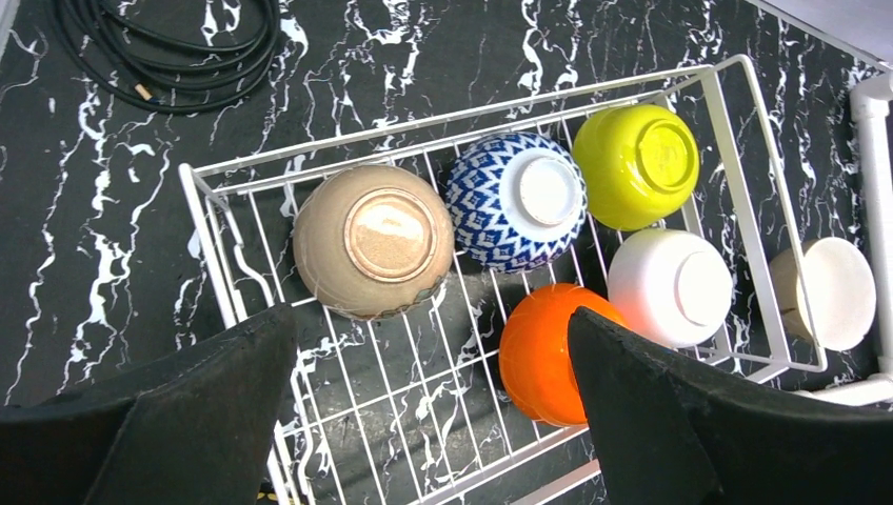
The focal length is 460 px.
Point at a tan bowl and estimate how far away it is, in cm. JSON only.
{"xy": [373, 225], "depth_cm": 27.5}
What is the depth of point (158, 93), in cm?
34.0
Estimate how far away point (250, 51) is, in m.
0.358
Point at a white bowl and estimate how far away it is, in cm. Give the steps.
Pixel: (668, 273)
Edges: (611, 263), (727, 309)
Apparent span = √((727 − 611)² + (309 − 263)²) = 125 px
True span ≈ 9.8 cm
Distance from the camera = focal length × true span / apparent span = 460 × 9.8 / 125 = 36.1 cm
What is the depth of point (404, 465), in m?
0.383
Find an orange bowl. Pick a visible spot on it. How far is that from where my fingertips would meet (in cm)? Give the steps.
Where the fingertips would meet: at (431, 311), depth ≈ 14.9 cm
Orange bowl: at (534, 358), depth ≈ 33.2 cm
Forward = object depth − fingertip depth = 33.2 − 14.9 = 18.3 cm
Right of the fingertips ≈ 7.2 cm
Down from the fingertips ≈ 5.6 cm
Straight-line distance = √(forward² + right² + down²) = √(18.3² + 7.2² + 5.6²) = 20.4 cm
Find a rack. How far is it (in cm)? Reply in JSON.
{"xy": [419, 425], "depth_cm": 38.8}
